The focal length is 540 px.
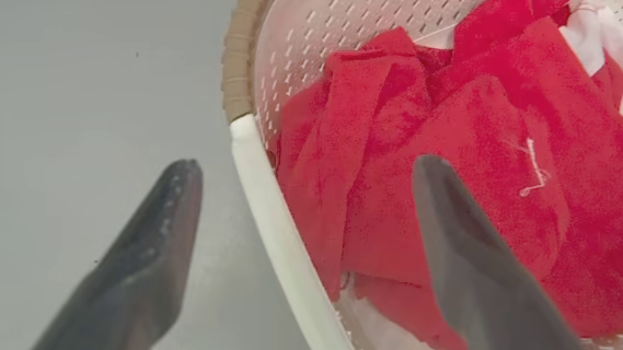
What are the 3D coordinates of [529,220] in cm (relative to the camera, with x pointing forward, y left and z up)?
(27.5, -11.2, -2.3)

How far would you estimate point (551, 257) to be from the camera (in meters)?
0.27

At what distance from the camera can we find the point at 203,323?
32.5 cm

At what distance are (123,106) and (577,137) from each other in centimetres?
27.9

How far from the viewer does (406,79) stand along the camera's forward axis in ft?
1.00

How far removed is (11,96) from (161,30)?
0.11m

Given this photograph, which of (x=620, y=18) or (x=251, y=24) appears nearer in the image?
(x=251, y=24)

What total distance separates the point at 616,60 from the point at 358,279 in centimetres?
22.1

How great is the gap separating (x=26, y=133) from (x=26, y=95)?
0.087 feet

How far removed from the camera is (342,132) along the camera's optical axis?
0.29 m

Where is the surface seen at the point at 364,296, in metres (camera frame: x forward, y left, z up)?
(0.308, -0.030, -0.068)

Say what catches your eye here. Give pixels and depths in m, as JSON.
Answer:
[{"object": "cloth", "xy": [500, 135], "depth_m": 0.283}]

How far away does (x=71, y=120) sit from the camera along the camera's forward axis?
0.35 meters

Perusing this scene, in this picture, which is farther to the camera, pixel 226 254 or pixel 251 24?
pixel 226 254

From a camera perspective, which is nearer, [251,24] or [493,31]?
[251,24]

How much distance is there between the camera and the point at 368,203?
293 mm

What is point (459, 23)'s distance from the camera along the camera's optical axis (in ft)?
1.11

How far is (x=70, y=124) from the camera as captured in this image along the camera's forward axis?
0.35 metres
